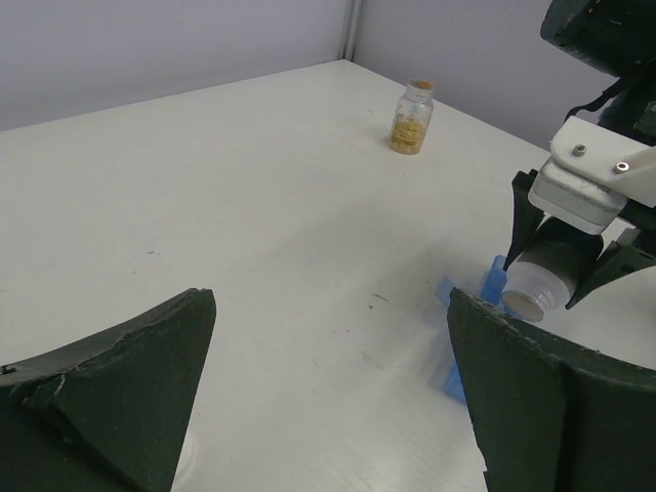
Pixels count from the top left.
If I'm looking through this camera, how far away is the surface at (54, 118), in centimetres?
Around 54.2 cm.
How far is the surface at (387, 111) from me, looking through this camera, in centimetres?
Depth: 69.2 cm.
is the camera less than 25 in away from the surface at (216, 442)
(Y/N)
Y
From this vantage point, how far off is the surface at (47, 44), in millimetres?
The camera is 493 mm from the surface at (47, 44).
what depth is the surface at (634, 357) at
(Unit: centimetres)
Approximately 36.4 cm.
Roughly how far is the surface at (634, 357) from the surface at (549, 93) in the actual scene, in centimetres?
I'd say 47.9 cm.
